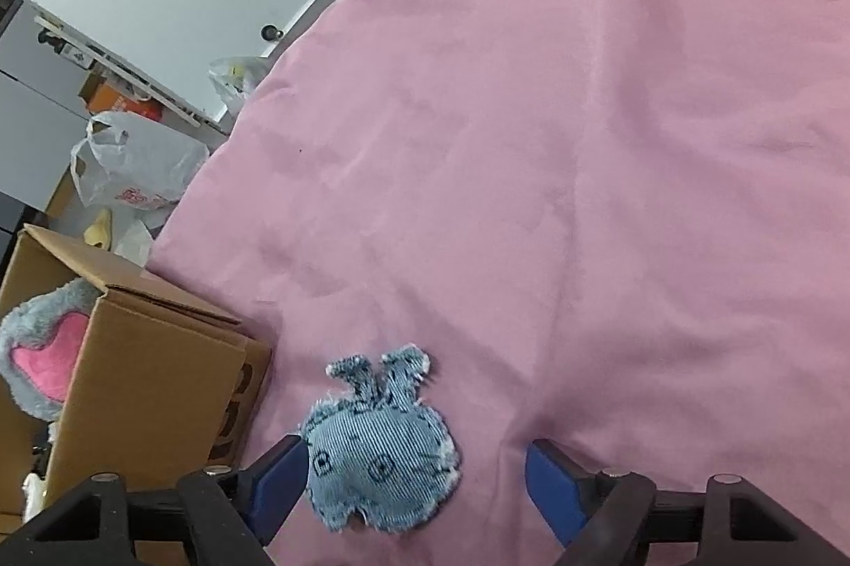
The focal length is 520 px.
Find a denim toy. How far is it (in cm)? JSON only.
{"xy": [382, 453], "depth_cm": 17.0}
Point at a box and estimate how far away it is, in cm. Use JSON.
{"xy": [167, 379], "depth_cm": 18.5}
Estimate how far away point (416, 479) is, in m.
0.16
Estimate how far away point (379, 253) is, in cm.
20.9
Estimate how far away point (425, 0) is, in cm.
24.2
